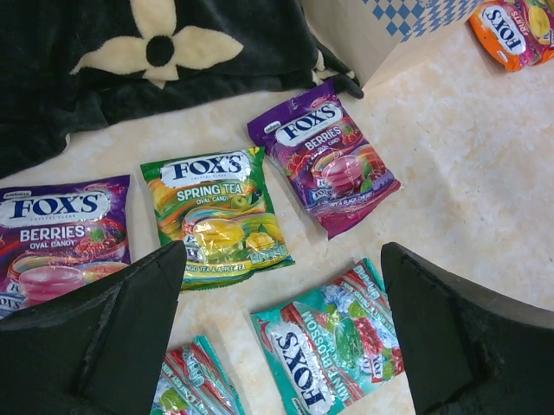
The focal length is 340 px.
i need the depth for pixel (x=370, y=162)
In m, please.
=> 0.416 metres from the camera.
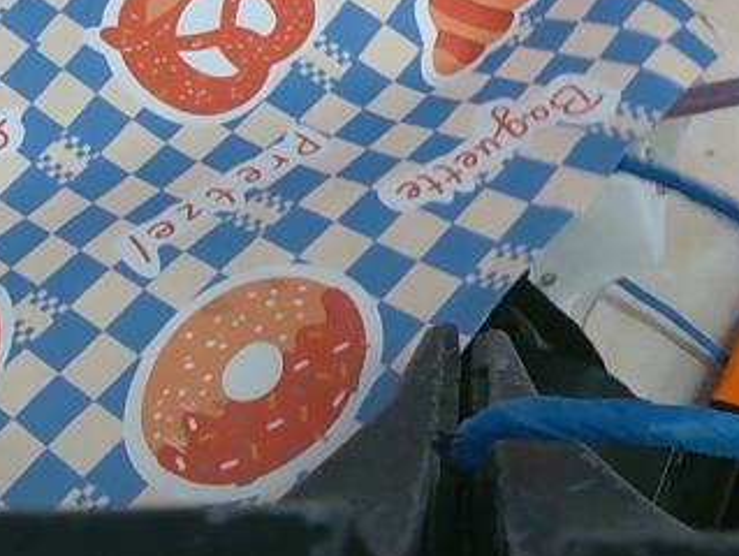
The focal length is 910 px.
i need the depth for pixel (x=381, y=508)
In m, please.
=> 0.080 metres from the camera.
